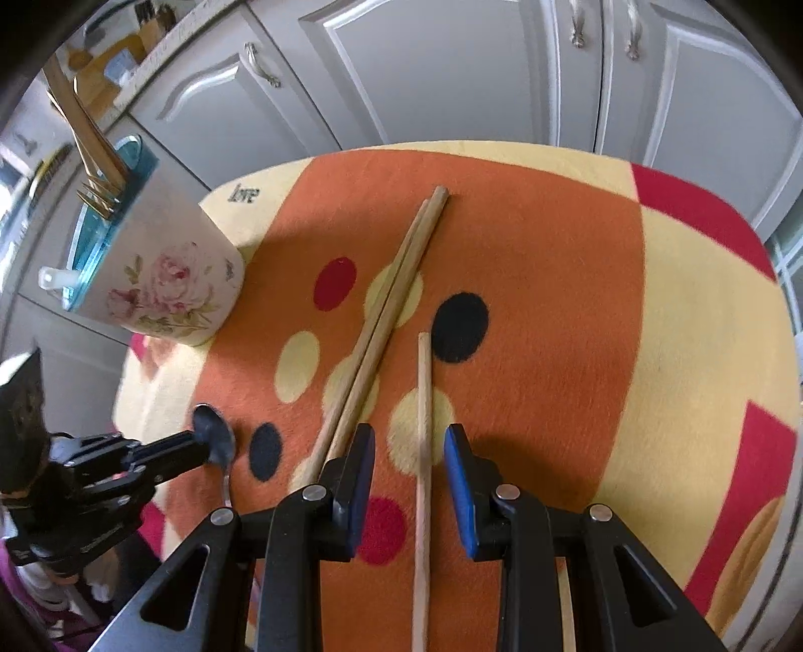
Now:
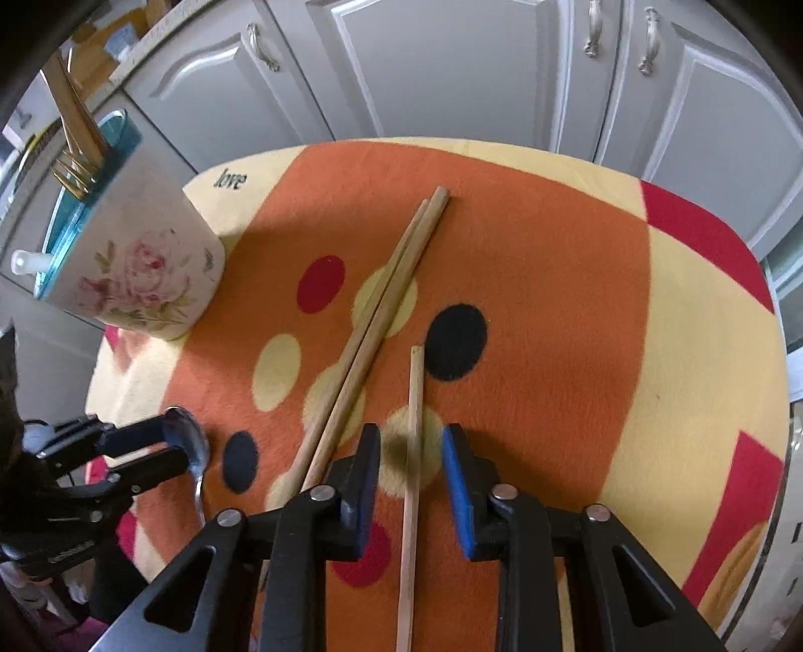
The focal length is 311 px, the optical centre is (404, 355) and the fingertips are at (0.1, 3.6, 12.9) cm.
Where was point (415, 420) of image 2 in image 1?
[424, 403]
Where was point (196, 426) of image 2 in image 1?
[223, 422]
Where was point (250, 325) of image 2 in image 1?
[271, 326]
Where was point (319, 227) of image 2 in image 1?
[329, 233]
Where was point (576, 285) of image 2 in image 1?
[573, 269]
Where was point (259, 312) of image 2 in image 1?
[279, 313]
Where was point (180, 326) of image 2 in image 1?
[206, 331]
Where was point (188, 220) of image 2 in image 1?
[207, 233]
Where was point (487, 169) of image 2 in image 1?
[482, 166]
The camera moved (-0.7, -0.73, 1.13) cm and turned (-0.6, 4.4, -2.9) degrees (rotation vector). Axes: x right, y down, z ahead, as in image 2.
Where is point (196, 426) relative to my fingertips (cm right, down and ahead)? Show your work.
In image 1: (223, 422)
Lens distortion: too large to triangulate
Depth by eye ~ 14.2 cm
Right of the camera ~ -11.6 cm
Down from the camera ~ 4.0 cm
From the fingertips = (right, down, depth) - fingertips = (-11.6, 4.0, 14.2) - (0.1, 3.6, 12.9) = (-11.7, 0.4, 1.3) cm
Between the fingers? no
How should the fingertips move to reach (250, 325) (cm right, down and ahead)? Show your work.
In image 1: (271, 326)
Lens distortion: small
Corrected for the turn = (271, 326) rotated by (0.6, -4.4, 2.9) degrees = (243, 314)
Disparity in y = 314 - 325 = -11 px
Pixels from centre = 314 - 355 = -41 px
Depth = (focal length * move down - pixels from centre * move ahead) / disparity = (311 * (-0.73) - (-41) * 1.13) / (-11) = (-227.03 - (-46.33)) / (-11) = -180.7 / (-11) = 16.4 cm
Right of the camera ~ -8.9 cm
Down from the camera ~ -1.7 cm
From the fingertips = (right, down, depth) - fingertips = (-8.9, -1.7, 16.4) - (0.1, 3.6, 12.9) = (-9.0, -5.3, 3.5) cm
Between the fingers? no
